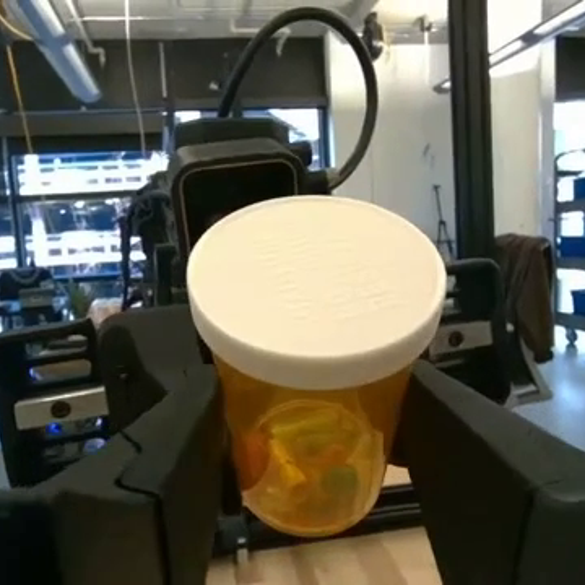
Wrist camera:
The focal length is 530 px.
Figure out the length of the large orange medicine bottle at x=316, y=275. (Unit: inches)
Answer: 2.4 in
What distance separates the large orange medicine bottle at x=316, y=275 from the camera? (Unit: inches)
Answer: 3.3 in
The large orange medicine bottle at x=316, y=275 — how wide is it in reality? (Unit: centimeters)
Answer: 3.6 cm
